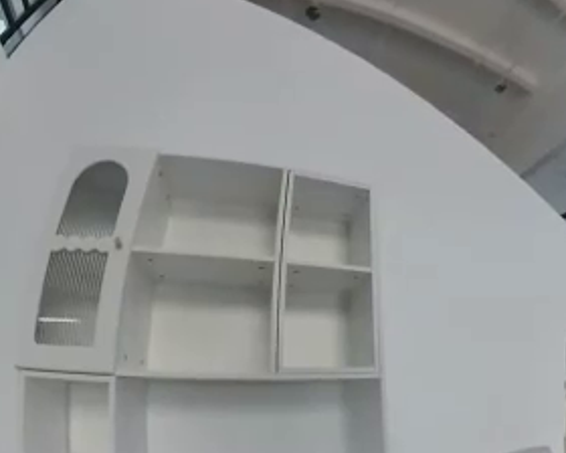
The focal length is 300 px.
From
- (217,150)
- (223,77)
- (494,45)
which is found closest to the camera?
(217,150)

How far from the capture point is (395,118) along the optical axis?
5.340 feet

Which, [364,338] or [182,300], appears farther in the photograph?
[182,300]

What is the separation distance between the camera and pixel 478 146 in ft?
5.491

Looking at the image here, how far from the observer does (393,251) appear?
1203 millimetres

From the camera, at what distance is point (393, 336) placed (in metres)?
1.026

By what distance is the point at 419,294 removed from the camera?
44.12 inches

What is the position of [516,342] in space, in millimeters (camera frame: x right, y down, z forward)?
(1062, 497, 1055)

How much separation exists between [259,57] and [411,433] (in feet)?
6.331

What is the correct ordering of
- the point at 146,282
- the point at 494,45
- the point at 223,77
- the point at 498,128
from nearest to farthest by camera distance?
the point at 146,282, the point at 223,77, the point at 494,45, the point at 498,128

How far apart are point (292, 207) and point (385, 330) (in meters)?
0.579

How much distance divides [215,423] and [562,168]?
601.2 centimetres

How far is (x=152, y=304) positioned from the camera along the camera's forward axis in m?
1.031

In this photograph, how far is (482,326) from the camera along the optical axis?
107.8 cm

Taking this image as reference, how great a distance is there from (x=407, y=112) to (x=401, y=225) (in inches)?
31.13

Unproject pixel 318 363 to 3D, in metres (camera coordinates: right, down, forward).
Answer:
(0.100, 0.457, 0.976)

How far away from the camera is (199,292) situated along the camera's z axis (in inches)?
42.01

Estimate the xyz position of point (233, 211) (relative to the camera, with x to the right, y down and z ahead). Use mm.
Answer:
(-184, -58, 1231)

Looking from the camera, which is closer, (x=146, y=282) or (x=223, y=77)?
(x=146, y=282)

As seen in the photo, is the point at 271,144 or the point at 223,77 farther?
the point at 223,77

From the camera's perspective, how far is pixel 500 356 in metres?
1.013

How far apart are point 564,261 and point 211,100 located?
7.029 ft

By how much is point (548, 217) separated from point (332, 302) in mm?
1602
